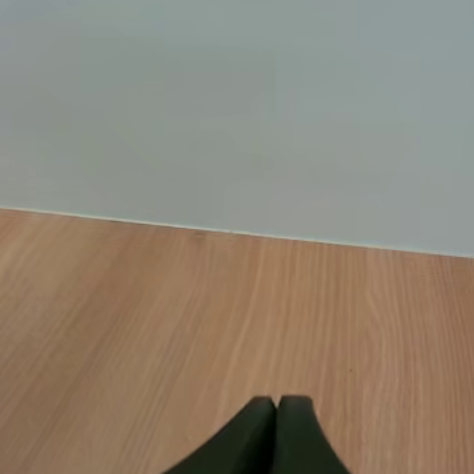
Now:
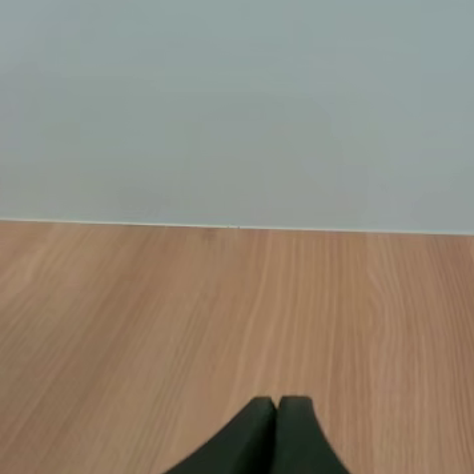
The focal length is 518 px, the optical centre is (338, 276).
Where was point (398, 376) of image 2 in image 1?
[392, 426]
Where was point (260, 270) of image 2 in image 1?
[251, 286]
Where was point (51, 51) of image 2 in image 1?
[31, 27]
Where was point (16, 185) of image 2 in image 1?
out of view
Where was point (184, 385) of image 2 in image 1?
[159, 422]
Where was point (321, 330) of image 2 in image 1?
[312, 364]
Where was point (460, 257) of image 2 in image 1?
[465, 285]
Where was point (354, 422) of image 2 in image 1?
out of view
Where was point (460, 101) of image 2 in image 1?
out of view
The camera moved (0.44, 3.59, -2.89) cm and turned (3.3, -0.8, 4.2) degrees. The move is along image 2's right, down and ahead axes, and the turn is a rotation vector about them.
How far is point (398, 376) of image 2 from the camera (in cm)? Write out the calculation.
In image 1: (392, 426)
Lens distortion: small
Corrected for the turn = (392, 426) rotated by (-3.3, 0.8, -4.2) degrees = (413, 454)
Parallax in y = 454 - 376 = 78 px
Pixels from centre = 454 - 276 = 178 px
Depth = (focal length * move down - pixels from centre * move ahead) / parallax = (518 * 3.59 - 178 * (-2.89)) / 78 = (1859.62 - (-514.42)) / 78 = 2374.04 / 78 = 30.4 cm
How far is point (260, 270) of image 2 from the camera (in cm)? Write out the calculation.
In image 1: (251, 286)
Lens distortion: small
Corrected for the turn = (251, 286) rotated by (-3.3, 0.8, -4.2) degrees = (260, 322)
Parallax in y = 322 - 270 = 52 px
Pixels from centre = 322 - 276 = 46 px
Depth = (focal length * move down - pixels from centre * move ahead) / parallax = (518 * 3.59 - 46 * (-2.89)) / 52 = (1859.62 - (-132.94)) / 52 = 1992.56 / 52 = 38.3 cm
